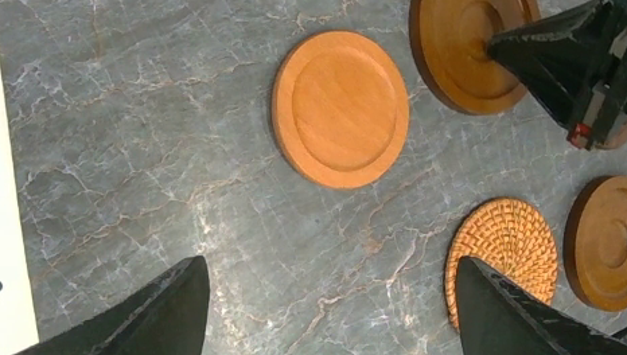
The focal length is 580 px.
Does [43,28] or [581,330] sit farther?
[43,28]

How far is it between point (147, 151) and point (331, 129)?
0.102 m

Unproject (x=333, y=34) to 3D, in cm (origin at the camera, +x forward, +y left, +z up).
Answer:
(33.0, -1.1, 8.0)

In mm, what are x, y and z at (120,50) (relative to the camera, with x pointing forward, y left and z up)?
(284, 92, 61)

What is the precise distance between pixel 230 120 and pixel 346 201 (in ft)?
0.276

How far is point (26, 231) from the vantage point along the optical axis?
267 mm

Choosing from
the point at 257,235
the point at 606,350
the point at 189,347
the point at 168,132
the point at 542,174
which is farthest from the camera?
the point at 542,174

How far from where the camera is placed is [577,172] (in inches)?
17.45

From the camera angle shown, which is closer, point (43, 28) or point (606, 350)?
point (606, 350)

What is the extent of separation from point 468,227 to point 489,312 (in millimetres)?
280

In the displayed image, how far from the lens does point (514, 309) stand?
0.101 meters

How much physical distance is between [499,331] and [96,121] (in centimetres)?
22.9

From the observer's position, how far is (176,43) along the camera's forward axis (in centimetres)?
29.7

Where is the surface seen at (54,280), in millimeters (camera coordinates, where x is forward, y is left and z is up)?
(272, 119, -48)

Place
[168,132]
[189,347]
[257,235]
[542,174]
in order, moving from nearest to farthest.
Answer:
[189,347]
[168,132]
[257,235]
[542,174]

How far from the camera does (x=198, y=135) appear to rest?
0.994 ft

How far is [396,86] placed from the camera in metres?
0.351

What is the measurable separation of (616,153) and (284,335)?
31.8cm

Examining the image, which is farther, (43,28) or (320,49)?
(320,49)

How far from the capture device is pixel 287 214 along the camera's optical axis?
328 mm

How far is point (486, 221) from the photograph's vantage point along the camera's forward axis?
0.392 meters

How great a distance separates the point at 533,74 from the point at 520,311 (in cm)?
28.7

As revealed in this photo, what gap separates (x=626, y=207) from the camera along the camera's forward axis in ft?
1.506
